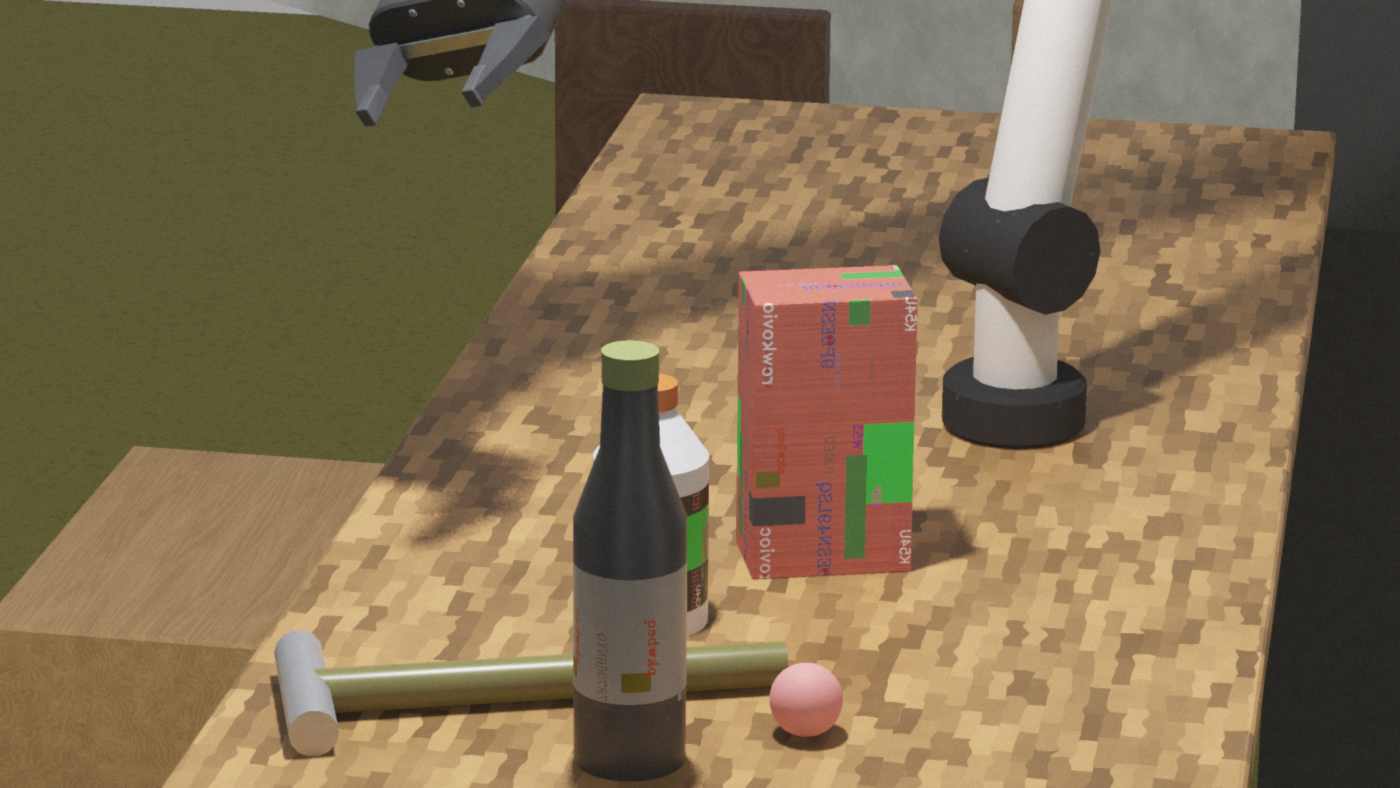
<question>What depth would a depth sensor at the camera report for the box at (x=825, y=421)? Don't use digits.</question>
<answer>Two hundred fifty-one centimetres</answer>
<question>What depth would a depth sensor at the camera report for the hammer at (x=470, y=682)? Don't use digits.</question>
<answer>Two hundred thirty-five centimetres</answer>
<question>What depth would a depth sensor at the camera report for the surface at (x=784, y=713)? Don't use digits.</question>
<answer>Two hundred thirty-one centimetres</answer>
<question>What depth would a depth sensor at the camera report for the ball at (x=806, y=699)? Don't use digits.</question>
<answer>Two hundred thirty-one centimetres</answer>
<question>What depth would a depth sensor at the camera report for the surface at (x=910, y=515)? Don't use digits.</question>
<answer>Two hundred fifty-four centimetres</answer>
<question>What depth would a depth sensor at the camera report for the surface at (x=307, y=73)? Don't use digits.</question>
<answer>Six hundred eighty-one centimetres</answer>
